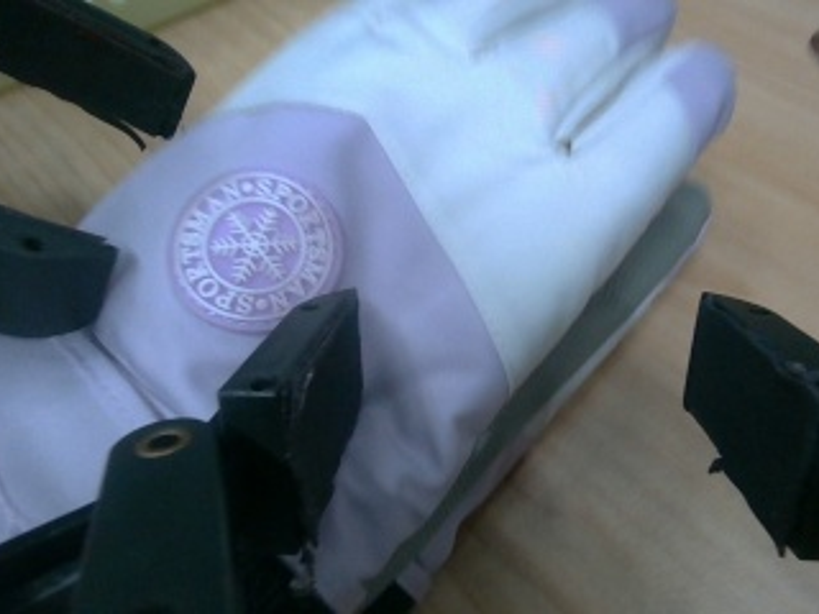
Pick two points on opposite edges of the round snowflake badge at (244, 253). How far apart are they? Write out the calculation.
Physical size ≈ 2.3 cm
Endpoints: (186, 293), (321, 201)
Size in pixels = √((321 − 186)² + (293 − 201)²) = 163 px
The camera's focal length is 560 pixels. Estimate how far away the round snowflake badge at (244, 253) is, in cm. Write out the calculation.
Distance from the camera = focal length × physical size / size in pixels = 560 × 2.3 / 163 = 7.9 cm
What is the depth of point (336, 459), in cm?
7.7
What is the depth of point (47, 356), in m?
0.085
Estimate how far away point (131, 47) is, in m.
0.135
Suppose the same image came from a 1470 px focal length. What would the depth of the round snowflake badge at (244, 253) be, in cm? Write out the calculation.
Distance from the camera = focal length × physical size / size in pixels = 1470 × 2.3 / 163 = 20.7 cm
